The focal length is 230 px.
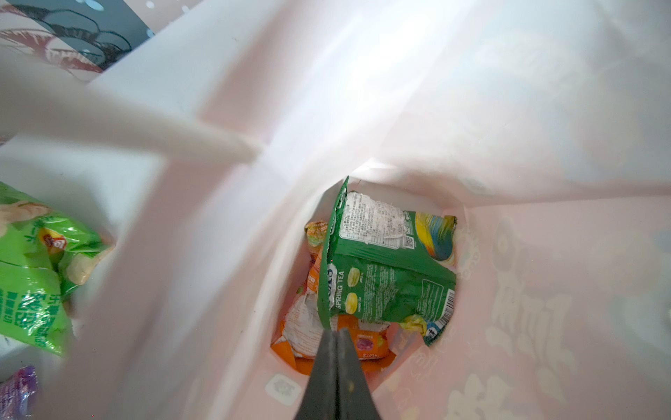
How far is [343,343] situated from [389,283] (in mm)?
147

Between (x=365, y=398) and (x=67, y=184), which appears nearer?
(x=365, y=398)

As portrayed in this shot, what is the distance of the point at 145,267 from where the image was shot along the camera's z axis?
0.985 ft

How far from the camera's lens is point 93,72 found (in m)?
0.335

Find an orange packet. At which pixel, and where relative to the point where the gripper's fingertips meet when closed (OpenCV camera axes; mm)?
[301,327], offset (-32, 63, 140)

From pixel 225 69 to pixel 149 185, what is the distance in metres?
0.176

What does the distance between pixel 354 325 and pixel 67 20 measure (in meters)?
0.468

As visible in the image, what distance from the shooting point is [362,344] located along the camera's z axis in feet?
0.800

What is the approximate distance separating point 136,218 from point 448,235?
38.1 centimetres

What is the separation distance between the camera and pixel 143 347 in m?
0.290

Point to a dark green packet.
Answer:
(384, 284)

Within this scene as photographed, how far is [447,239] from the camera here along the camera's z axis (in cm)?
24.1

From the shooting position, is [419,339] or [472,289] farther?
[419,339]

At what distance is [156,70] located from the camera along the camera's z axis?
1.066 feet

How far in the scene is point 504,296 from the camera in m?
0.174

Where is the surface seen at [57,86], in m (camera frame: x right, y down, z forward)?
(-0.380, -0.151, 0.322)

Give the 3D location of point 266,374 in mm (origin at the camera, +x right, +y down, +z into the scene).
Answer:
(-57, 133, 198)

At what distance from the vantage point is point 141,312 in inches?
11.62

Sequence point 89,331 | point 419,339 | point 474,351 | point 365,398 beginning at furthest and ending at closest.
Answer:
1. point 89,331
2. point 419,339
3. point 474,351
4. point 365,398
